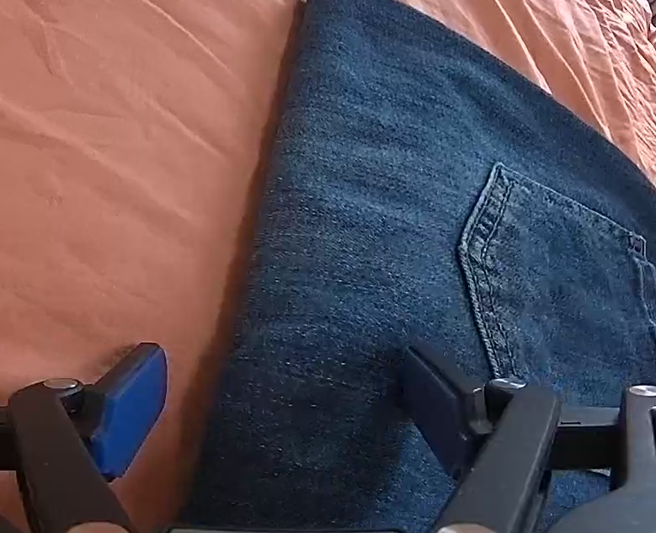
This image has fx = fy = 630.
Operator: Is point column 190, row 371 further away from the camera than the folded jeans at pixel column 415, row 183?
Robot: no
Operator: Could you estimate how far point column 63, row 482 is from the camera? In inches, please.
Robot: 2.8 in
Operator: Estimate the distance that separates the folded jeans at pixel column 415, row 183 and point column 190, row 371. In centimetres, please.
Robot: 9.9 cm
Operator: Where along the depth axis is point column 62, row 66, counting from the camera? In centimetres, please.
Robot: 16.4 cm
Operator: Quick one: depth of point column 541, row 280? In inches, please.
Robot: 8.8 in
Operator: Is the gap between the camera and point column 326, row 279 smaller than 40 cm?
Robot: yes
